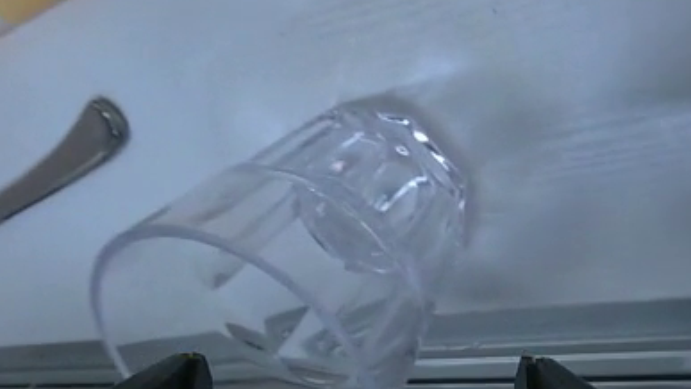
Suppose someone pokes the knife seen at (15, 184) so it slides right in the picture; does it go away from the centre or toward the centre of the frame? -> Toward the centre.
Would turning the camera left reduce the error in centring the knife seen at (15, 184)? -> Yes.
